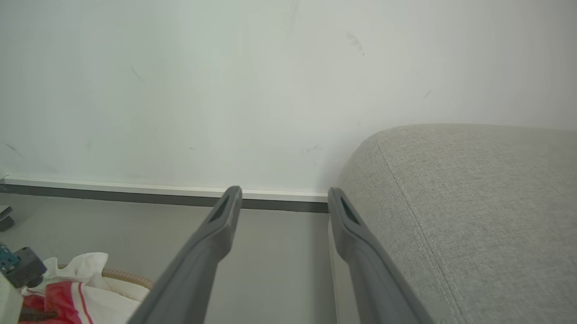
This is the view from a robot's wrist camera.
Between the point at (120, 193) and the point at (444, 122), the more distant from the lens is the point at (120, 193).
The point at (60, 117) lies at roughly 0.496 m from the camera.
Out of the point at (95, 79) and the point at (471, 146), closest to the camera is the point at (471, 146).
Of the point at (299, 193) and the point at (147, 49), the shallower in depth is the point at (147, 49).
